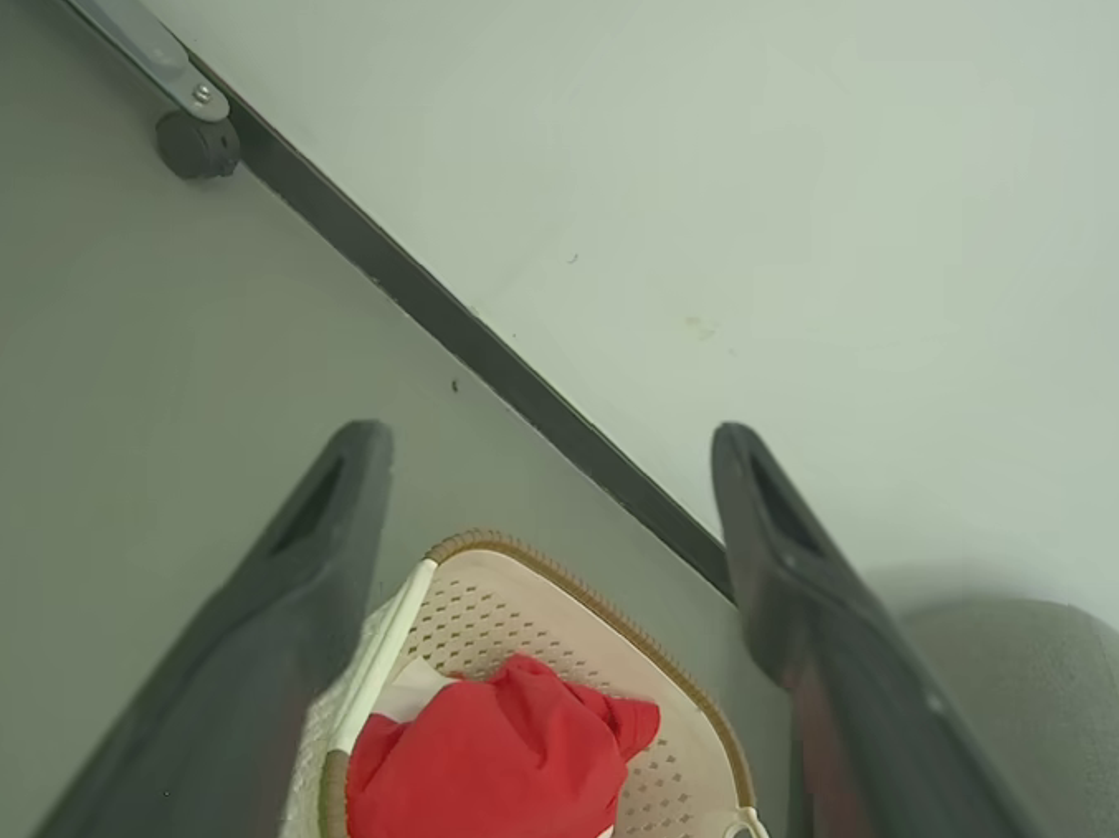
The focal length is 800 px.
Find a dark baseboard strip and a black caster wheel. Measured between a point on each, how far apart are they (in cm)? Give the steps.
Dark baseboard strip: at (278, 162), depth ≈ 70.5 cm
Black caster wheel: at (197, 146), depth ≈ 63.8 cm
Gap in the image plane ≈ 4.5 cm
Depth gap = 70.5 - 63.8 = 6.7 cm
Straight-line distance = √(gap in the image plane² + depth gap²) = √(4.5² + 6.7²) = 8.1 cm
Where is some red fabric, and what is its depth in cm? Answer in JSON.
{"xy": [483, 782], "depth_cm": 43.7}
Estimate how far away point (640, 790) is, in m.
0.590
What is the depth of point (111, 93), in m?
0.655
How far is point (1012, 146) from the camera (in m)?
0.558
